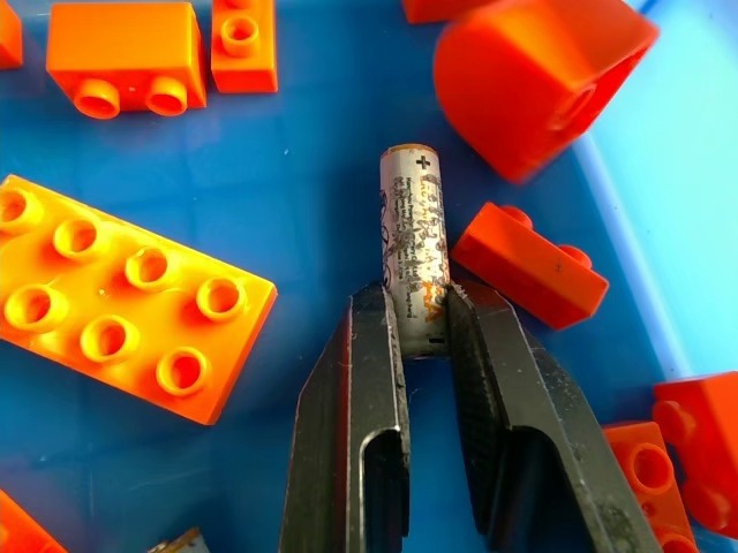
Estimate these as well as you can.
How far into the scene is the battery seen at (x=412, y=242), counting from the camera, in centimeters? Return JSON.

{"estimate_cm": 9.2}

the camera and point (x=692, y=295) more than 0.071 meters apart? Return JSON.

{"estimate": true}

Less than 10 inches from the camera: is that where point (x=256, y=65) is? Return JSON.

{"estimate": true}

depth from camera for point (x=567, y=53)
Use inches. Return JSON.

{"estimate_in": 3.3}

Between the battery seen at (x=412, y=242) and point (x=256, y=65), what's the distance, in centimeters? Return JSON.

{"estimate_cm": 5.7}

